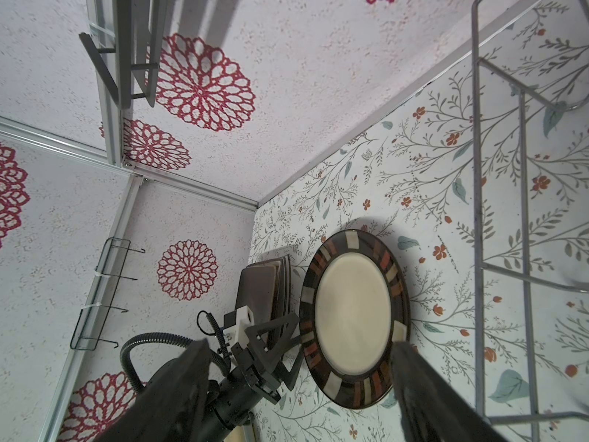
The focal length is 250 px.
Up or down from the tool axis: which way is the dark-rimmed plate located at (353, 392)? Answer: down
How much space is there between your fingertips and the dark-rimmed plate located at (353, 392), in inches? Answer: 11.3 inches
